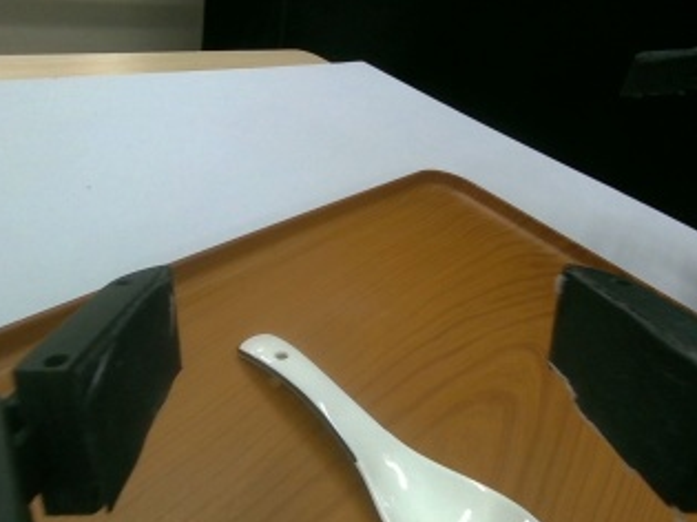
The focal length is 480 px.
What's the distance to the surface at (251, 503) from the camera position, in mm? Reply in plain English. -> The distance from the camera to the surface at (251, 503) is 152 millimeters.
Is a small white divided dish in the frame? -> Nope
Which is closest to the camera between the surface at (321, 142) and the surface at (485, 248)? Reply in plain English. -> Depth-wise, of the surface at (321, 142) and the surface at (485, 248), the nearer is the surface at (485, 248).
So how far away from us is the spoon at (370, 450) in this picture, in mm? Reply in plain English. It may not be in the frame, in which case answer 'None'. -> The depth at the spoon at (370, 450) is 167 millimeters.
